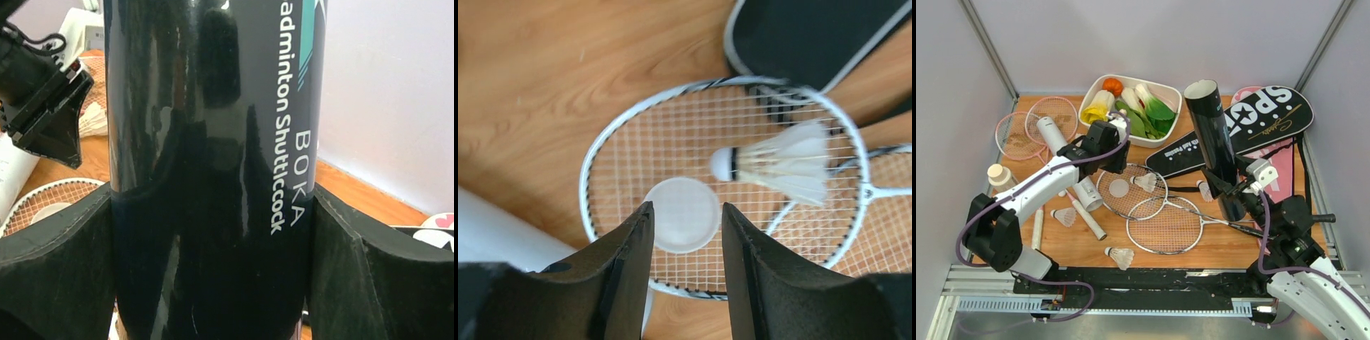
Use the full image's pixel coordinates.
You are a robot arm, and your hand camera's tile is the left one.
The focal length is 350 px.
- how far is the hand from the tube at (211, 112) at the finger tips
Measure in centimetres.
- Roughly 7.0 centimetres.
